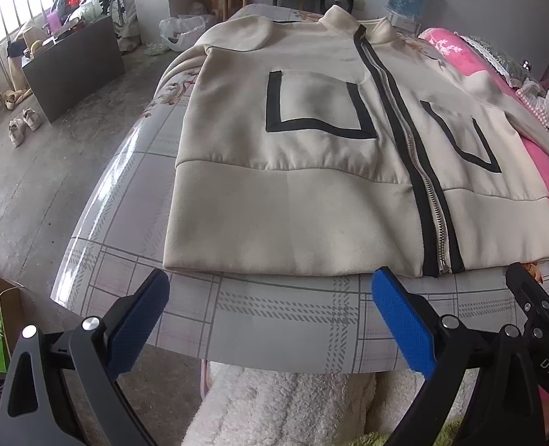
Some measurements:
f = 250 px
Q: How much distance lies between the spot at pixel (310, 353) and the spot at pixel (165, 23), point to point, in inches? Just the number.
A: 67.5
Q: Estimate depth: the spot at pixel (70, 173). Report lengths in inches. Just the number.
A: 30.3
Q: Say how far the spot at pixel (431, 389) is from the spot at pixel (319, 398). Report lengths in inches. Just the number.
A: 6.8
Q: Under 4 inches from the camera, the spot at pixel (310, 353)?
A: No.
